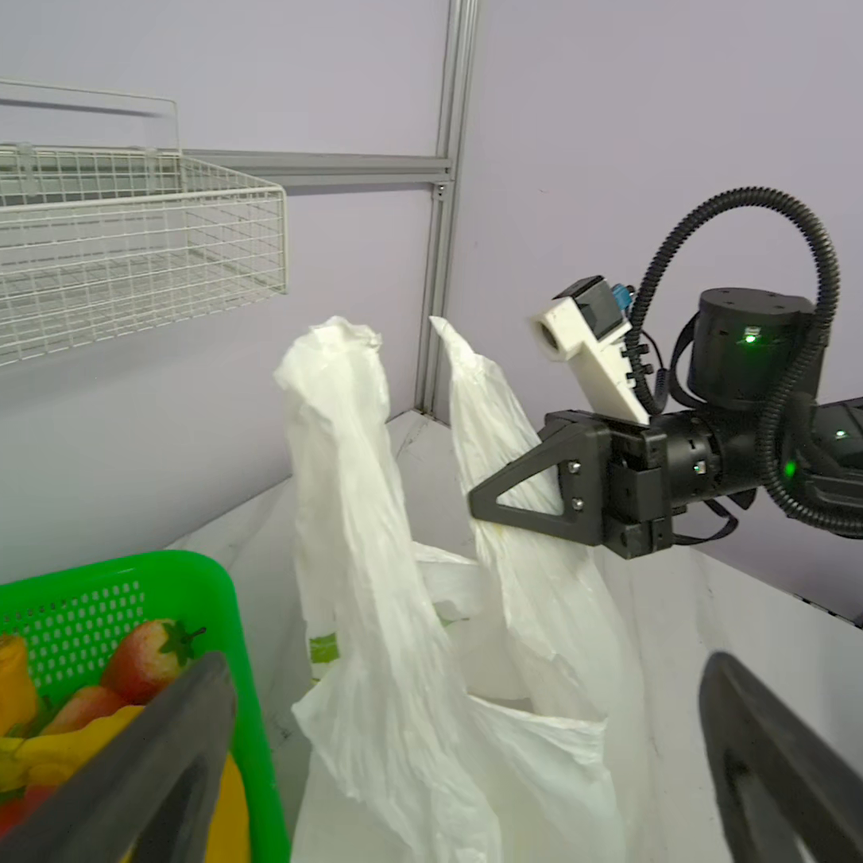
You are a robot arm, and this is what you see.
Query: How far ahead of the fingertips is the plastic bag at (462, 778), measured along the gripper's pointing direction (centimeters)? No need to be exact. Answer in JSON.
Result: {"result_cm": 6}
